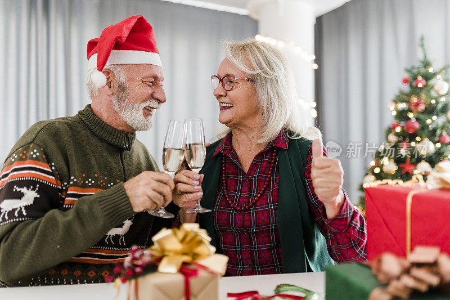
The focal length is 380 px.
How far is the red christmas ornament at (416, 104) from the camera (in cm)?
331.2
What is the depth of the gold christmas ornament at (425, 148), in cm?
321.3
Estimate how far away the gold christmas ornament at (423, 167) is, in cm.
314.8
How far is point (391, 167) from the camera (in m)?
3.393
